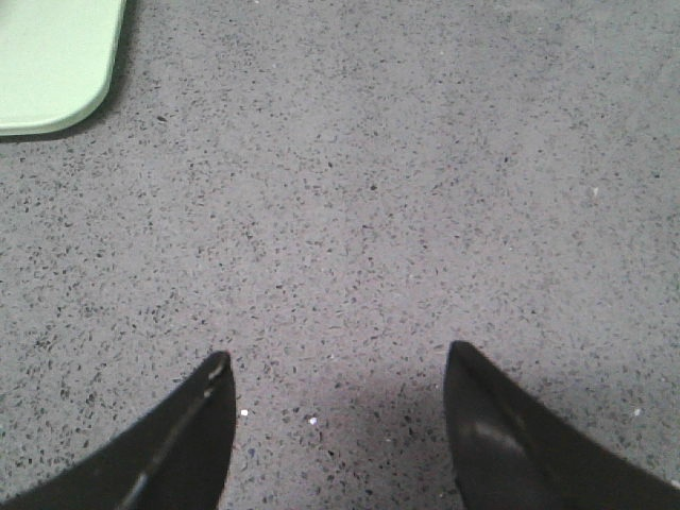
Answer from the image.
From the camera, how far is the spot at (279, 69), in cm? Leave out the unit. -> 31.6
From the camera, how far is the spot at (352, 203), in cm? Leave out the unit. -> 26.6
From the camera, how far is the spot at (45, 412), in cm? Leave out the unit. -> 21.4
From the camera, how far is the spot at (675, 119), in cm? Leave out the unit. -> 29.5
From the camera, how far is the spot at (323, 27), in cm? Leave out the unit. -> 33.5
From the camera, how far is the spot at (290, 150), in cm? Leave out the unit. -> 28.4
